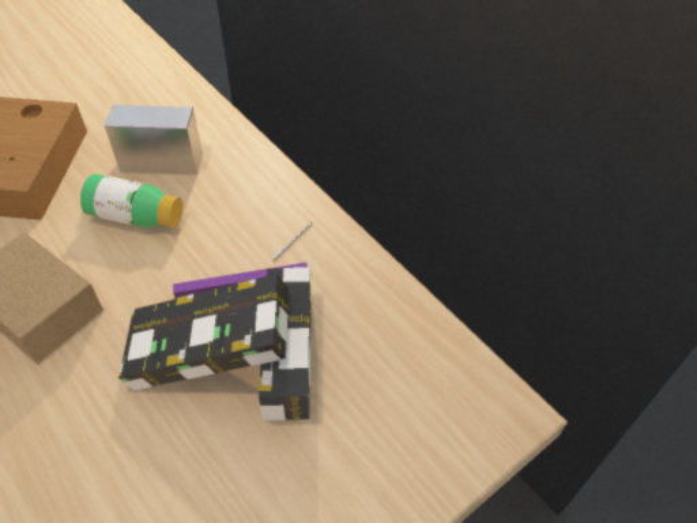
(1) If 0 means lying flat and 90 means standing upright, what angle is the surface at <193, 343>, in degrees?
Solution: 21
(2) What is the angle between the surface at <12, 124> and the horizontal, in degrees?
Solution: 0
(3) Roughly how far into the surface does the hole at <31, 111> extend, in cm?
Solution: 0.9
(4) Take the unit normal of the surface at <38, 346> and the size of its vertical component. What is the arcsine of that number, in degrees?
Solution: 0
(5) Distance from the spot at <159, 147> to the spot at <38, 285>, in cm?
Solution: 19.3
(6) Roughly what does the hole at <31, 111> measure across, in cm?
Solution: 2.3
